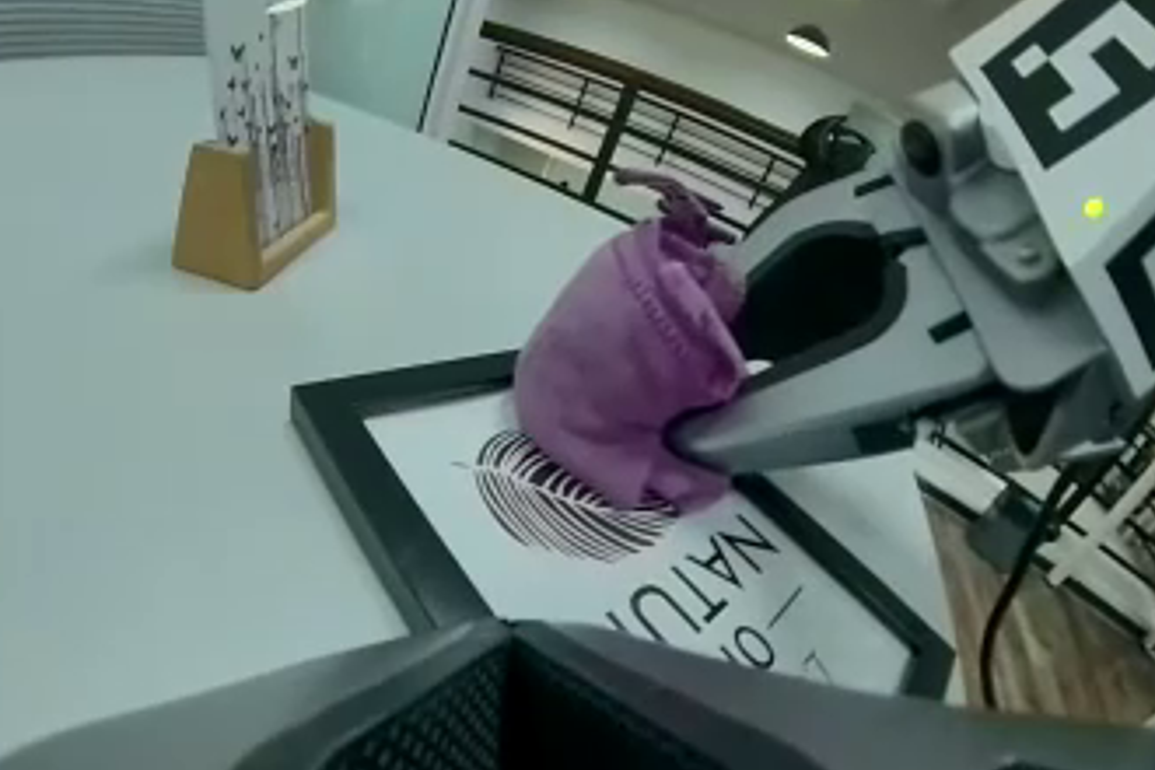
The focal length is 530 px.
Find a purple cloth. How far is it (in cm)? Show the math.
Pixel: (635, 348)
Edges: (541, 326), (741, 357)
Apparent span = √((741 − 541)² + (357 − 326)²) = 202 px
Real span ≈ 6.4 cm
Depth = focal length × real span / apparent span = 530 × 6.4 / 202 = 16.8 cm
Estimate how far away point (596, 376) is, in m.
0.163
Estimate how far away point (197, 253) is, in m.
0.214
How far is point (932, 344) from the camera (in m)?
0.121
